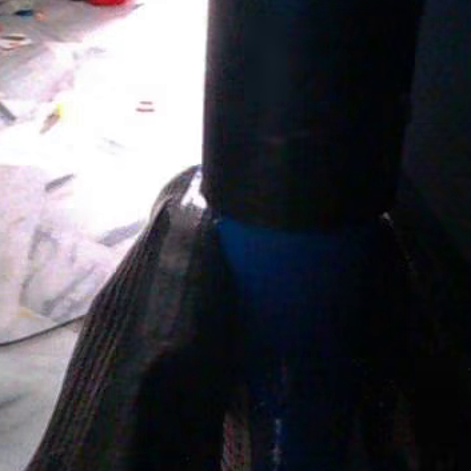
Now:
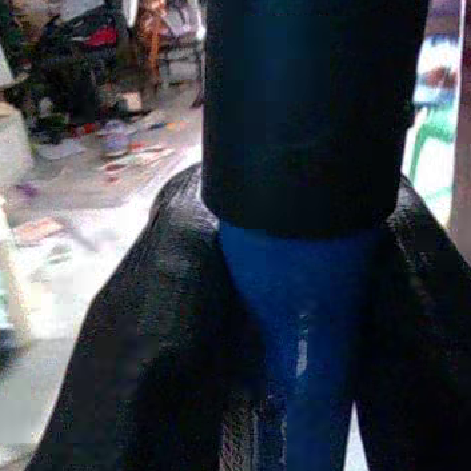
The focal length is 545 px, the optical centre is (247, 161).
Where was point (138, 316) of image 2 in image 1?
on the gripper
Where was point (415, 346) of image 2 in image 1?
on the gripper
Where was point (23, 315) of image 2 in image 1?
out of view
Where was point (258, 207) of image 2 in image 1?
on the gripper
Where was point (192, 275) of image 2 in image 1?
on the gripper
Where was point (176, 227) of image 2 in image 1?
on the gripper
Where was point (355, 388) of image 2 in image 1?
on the gripper
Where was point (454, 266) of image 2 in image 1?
on the gripper
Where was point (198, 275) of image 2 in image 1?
on the gripper
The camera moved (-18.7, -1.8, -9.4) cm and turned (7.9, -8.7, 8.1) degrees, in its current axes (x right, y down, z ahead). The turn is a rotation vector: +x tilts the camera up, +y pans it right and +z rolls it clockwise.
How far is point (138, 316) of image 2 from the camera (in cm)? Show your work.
In image 1: it moves with the camera, so can't triangulate
Depth by eye ~ 5.7 cm
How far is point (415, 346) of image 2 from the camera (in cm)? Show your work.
In image 1: it moves with the camera, so can't triangulate
Depth by eye ~ 6.0 cm
